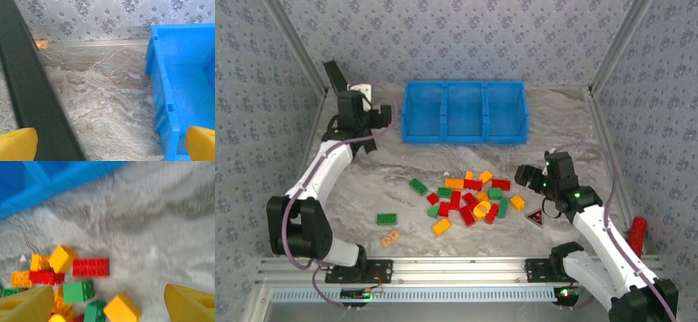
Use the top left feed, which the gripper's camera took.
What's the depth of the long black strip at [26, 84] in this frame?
19.2 cm
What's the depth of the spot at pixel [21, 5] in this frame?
37.6 cm
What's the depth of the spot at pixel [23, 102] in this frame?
18.1 cm
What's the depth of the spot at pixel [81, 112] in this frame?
33.9 cm
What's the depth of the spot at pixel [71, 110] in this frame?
34.3 cm
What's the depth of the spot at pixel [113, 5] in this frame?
37.4 cm
